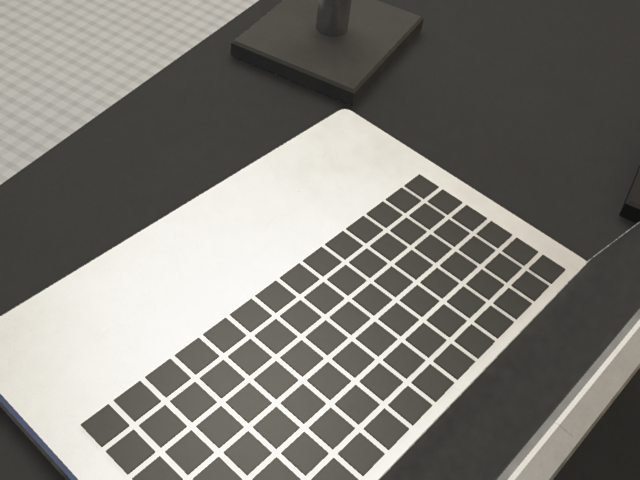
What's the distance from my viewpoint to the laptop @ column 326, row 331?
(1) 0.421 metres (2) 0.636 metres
1
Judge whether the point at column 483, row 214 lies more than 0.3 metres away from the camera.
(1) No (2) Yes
2
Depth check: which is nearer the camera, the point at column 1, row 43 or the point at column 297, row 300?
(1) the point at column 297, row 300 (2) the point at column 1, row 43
1
